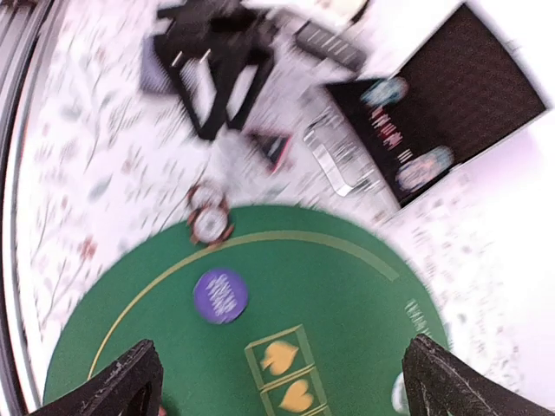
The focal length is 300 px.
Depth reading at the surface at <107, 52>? 0.291 meters
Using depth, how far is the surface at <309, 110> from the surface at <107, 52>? 0.277 meters
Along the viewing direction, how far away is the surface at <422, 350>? 0.081 meters
